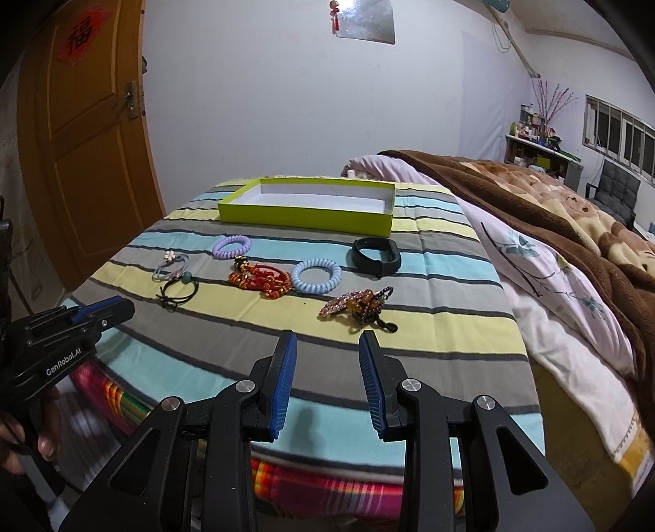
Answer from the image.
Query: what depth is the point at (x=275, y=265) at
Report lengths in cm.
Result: Approx. 29.4 cm
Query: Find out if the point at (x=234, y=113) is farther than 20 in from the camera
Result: Yes
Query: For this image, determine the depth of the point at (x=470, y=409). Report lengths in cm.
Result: Approx. 6.6 cm
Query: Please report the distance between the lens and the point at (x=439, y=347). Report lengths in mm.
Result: Approx. 188 mm
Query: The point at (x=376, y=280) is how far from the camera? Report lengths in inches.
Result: Approx. 10.5 in
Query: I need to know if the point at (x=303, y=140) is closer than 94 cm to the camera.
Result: No
